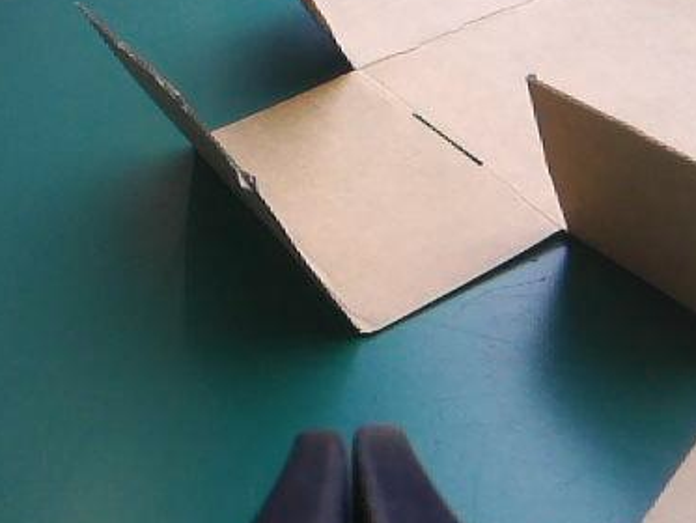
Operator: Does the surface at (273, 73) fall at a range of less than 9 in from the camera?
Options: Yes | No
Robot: No
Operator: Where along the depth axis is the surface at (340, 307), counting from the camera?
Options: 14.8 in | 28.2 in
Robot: 14.8 in
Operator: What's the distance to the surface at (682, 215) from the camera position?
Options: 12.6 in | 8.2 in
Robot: 12.6 in
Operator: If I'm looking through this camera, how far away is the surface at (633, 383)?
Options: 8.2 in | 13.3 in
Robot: 13.3 in
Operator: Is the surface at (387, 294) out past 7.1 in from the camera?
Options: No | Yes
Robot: Yes
